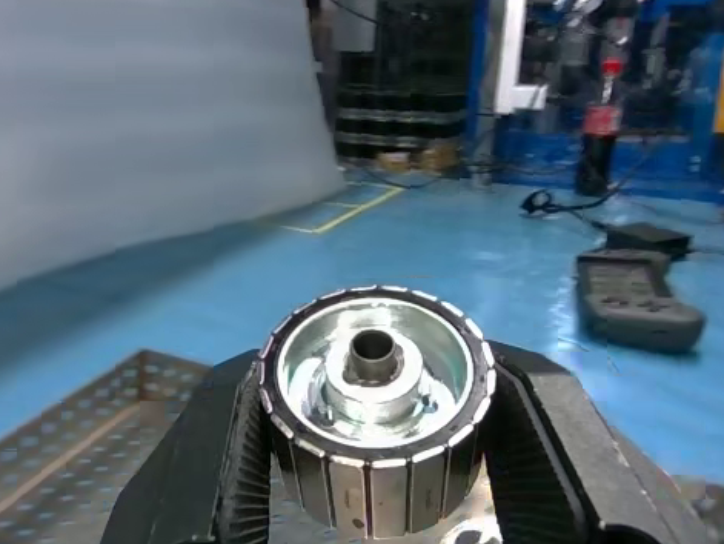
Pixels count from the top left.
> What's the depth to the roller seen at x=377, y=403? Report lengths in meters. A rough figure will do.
It's roughly 0.08 meters from the lens.
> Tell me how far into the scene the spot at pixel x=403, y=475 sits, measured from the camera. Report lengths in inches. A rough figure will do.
It's about 3 inches away.
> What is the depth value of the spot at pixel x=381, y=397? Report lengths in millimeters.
The depth is 83 millimeters.
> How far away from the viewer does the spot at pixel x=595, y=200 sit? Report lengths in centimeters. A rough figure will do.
About 106 centimeters.
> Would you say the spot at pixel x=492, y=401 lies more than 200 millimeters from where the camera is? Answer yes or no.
no
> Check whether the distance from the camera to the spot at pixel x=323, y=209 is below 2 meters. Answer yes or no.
yes
